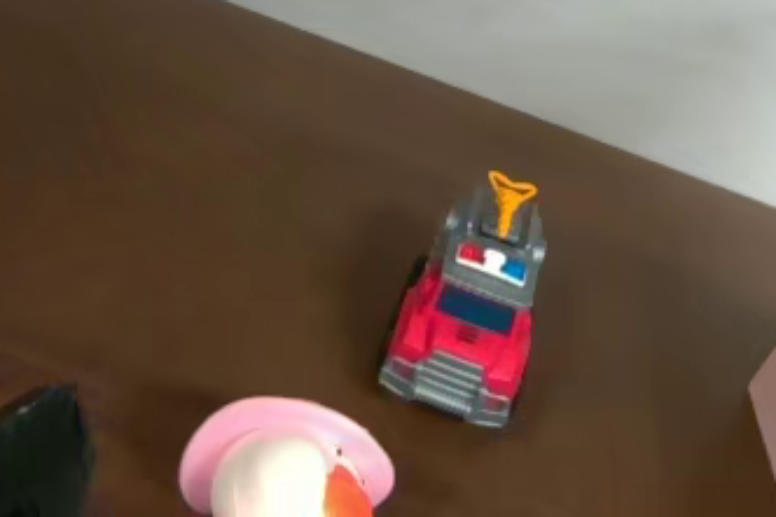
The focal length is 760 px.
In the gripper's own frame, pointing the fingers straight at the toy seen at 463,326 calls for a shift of 0.005 metres to the right and 0.129 metres down.
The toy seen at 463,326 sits 0.220 metres from the gripper's fingertips.
